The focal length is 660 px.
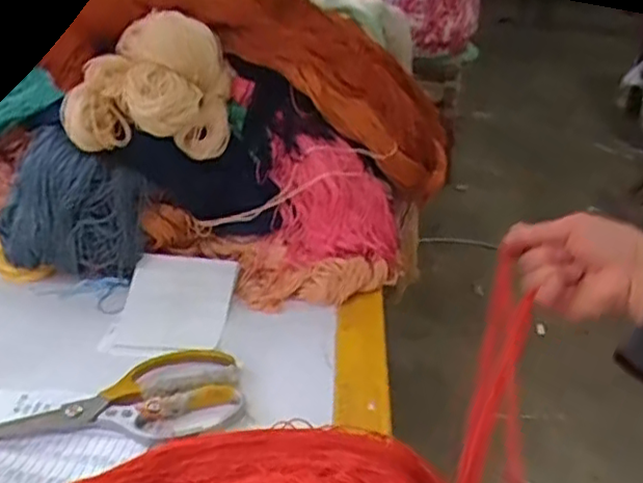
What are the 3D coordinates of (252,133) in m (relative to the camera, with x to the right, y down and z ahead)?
(-0.072, -0.113, 0.692)

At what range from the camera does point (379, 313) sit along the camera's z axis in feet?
2.132

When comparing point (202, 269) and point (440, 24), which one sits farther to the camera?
point (440, 24)

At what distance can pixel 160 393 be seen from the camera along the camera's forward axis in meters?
0.530

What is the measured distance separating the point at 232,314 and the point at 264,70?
0.259 m

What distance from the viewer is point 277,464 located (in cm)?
46.2

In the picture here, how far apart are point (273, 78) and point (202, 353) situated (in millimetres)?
301

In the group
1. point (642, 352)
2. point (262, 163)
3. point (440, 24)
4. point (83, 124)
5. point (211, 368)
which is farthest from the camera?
point (440, 24)

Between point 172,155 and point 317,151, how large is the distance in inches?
5.93

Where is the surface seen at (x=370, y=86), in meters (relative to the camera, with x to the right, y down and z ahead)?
(0.052, -0.165, 0.707)

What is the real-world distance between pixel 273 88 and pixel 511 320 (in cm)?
37.2

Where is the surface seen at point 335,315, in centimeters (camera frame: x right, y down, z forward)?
(1.3, 7.1, 64.1)

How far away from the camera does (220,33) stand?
0.706 meters

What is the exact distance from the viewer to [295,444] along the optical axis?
46.8cm

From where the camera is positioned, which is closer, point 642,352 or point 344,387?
point 642,352

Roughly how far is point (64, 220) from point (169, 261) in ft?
0.360

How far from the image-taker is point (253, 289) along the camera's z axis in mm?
677

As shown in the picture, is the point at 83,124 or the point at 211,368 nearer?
the point at 211,368

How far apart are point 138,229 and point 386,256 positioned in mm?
258

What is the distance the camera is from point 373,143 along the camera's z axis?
708mm

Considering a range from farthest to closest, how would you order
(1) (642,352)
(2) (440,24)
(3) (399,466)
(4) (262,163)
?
(2) (440,24), (4) (262,163), (3) (399,466), (1) (642,352)

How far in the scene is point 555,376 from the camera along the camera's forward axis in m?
1.541

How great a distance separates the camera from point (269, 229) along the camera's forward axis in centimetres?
69.7
